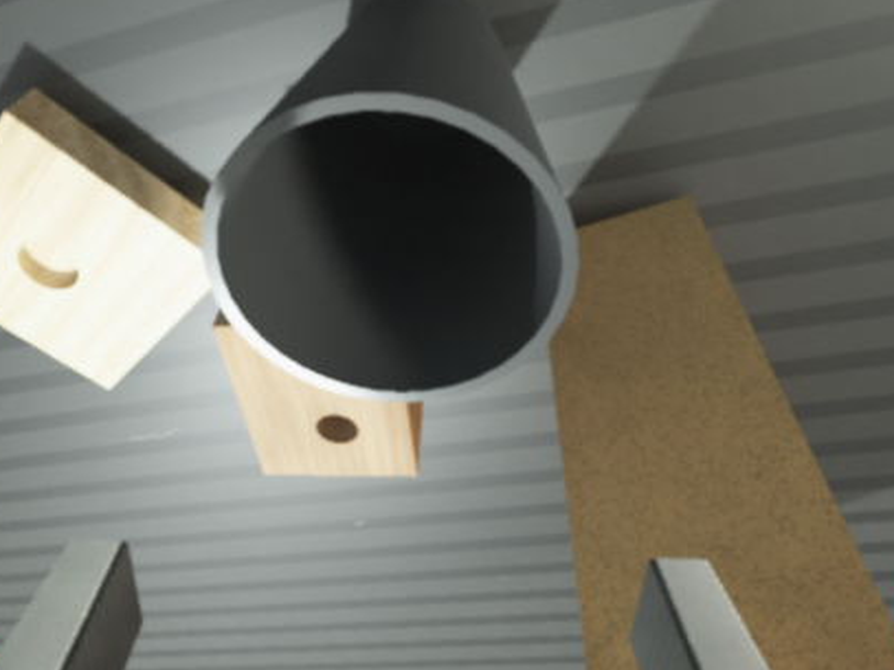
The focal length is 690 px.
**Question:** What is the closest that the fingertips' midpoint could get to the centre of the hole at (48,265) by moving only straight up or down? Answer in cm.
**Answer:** 15.0 centimetres.

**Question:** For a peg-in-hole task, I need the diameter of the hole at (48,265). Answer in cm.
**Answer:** 2.4 centimetres.

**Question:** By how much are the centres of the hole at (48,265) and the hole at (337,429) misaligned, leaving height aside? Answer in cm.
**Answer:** 12.1 centimetres.

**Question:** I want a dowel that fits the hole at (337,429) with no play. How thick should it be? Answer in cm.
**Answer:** 1.5 centimetres.

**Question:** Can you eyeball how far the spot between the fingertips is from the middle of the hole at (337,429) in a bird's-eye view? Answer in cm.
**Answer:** 7.6 centimetres.

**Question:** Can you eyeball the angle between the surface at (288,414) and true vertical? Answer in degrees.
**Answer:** 90 degrees.

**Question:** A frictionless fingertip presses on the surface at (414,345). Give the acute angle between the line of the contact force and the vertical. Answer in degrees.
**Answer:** 84 degrees.

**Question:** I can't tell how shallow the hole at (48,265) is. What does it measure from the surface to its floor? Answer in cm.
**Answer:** 0.6 centimetres.

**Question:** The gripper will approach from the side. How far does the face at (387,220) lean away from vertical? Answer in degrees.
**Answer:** 6 degrees.

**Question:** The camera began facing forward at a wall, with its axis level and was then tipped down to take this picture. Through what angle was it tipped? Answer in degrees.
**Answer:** 48 degrees.

